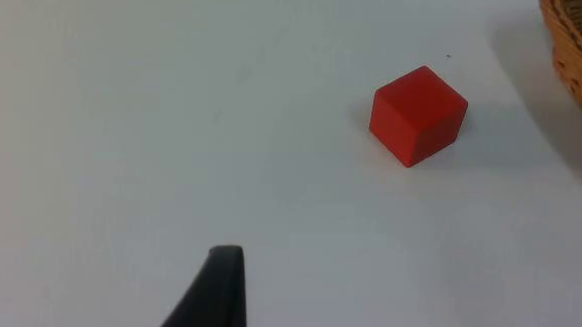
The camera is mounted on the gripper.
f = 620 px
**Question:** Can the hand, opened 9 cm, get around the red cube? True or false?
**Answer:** True.

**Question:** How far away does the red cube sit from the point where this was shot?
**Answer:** 45.0 cm.

